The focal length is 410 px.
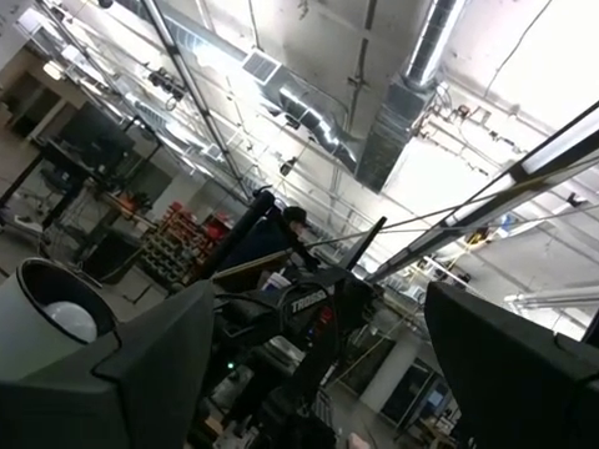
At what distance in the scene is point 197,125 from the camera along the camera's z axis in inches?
187.22

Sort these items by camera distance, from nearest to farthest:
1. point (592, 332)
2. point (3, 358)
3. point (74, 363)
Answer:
point (74, 363), point (3, 358), point (592, 332)

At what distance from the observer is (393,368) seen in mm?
4219

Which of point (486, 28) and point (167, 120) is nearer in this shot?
point (486, 28)

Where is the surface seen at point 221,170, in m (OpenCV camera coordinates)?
(-0.936, -0.649, 4.819)

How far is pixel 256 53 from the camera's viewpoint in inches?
139.51

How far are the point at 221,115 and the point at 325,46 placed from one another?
2.071 metres

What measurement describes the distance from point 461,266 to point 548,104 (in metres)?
2.589

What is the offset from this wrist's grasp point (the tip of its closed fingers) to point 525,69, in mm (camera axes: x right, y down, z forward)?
(1206, -853, 2087)

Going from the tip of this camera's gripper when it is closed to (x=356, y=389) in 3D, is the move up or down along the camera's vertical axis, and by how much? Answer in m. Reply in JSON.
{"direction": "down", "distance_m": 1.702}

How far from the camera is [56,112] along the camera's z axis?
178.75 inches

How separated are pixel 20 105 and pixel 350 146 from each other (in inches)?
149.69

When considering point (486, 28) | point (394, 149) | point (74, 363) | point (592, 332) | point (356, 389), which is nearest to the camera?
point (74, 363)

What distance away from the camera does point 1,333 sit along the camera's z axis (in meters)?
0.292

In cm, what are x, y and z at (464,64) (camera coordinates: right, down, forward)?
(98.0, -95.2, 242.7)

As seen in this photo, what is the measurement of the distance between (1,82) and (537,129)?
5.376 metres

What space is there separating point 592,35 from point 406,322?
10.203 feet

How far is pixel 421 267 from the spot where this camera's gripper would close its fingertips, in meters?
4.818

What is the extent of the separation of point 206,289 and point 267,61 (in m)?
3.743

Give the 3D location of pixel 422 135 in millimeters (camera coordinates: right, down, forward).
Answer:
(952, -692, 3171)

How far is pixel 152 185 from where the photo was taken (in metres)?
4.346

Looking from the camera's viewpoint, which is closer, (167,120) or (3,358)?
(3,358)

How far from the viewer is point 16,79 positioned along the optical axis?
14.885ft

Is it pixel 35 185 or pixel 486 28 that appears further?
pixel 35 185

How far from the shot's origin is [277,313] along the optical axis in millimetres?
566

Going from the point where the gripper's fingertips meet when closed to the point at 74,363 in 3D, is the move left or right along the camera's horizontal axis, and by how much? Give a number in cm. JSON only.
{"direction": "left", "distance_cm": 4.1}

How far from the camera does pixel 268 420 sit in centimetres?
73.2
